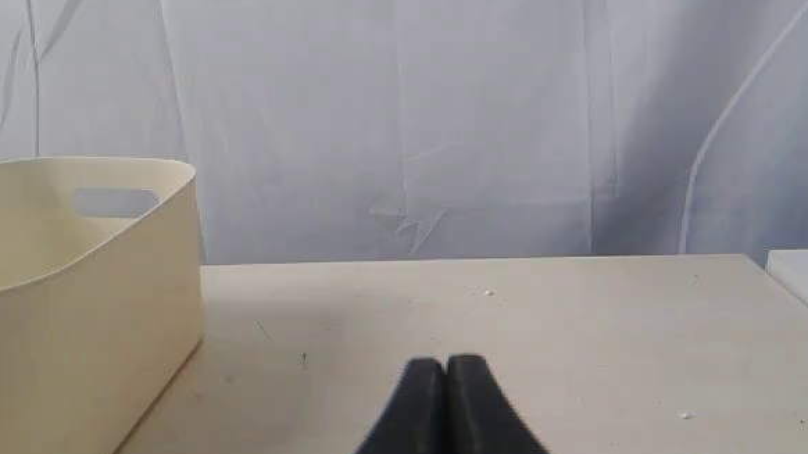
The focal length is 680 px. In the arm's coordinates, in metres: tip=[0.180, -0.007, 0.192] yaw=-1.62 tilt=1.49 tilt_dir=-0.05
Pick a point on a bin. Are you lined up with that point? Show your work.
Bin: at (81, 322)
Spot straight below the gripper: below the image
Gap right in the image ≈ -0.189 m
Gap up in the image ≈ 0.222 m
Image right, in the arm's axes = (cos(yaw), sin(yaw)) = (cos(-1.62), sin(-1.62)) = (-0.049, -0.999)
Image up, in the arm's axes = (-sin(yaw), cos(yaw)) = (0.999, -0.049)
Move = gap right · image right + gap up · image up = -0.189 · (-0.049, -0.999) + 0.222 · (0.999, -0.049) = (0.231, 0.178) m
Goal = tip + move = (0.180, -0.007) + (0.231, 0.178) = (0.411, 0.171) m
Length of the move = √(0.231² + 0.178²) = 0.292 m
Lined up (within 0.02 m)? 0.292 ≥ 0.02, so no
